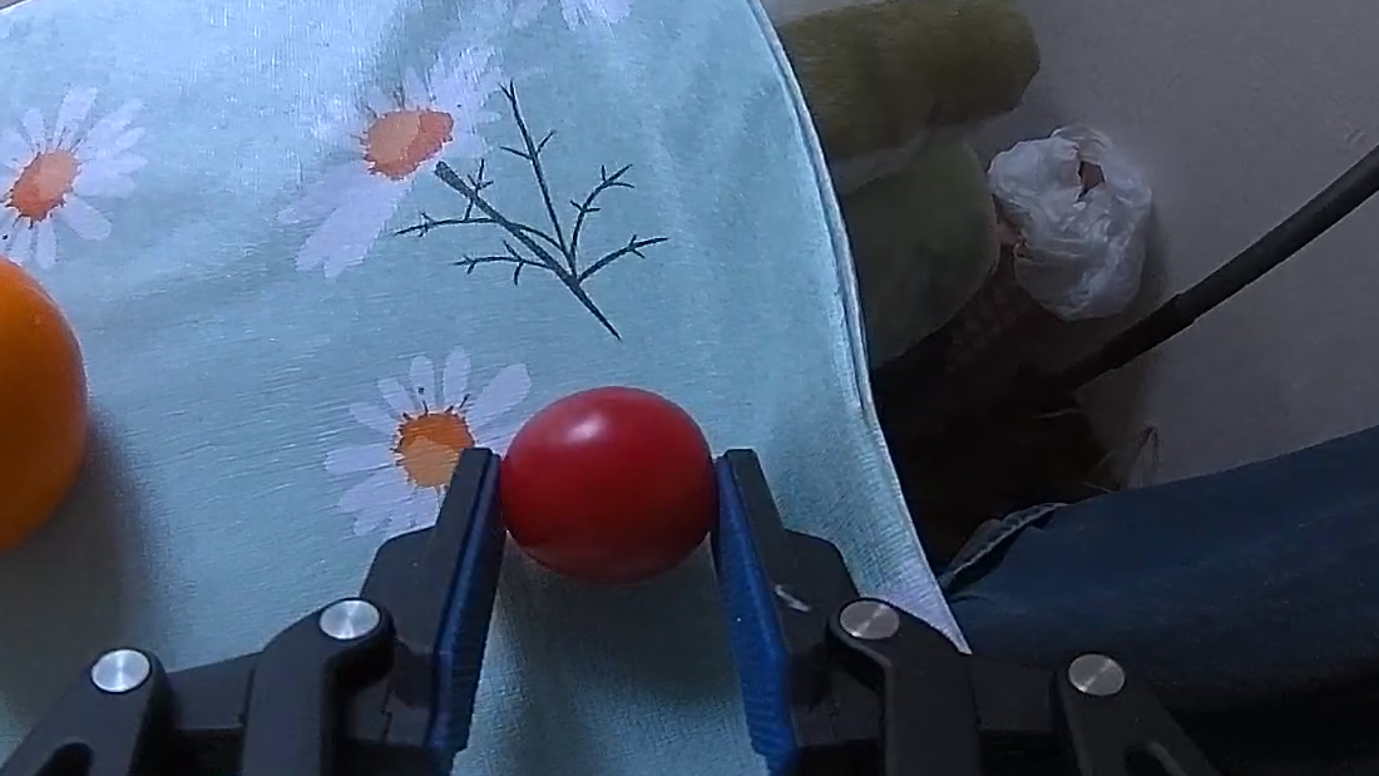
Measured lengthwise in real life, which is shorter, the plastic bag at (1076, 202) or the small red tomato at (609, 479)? the small red tomato
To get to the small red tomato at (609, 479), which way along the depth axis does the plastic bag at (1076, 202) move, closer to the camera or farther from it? closer
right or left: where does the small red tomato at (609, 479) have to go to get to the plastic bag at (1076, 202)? right
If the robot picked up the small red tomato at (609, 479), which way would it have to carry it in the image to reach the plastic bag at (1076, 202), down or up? up
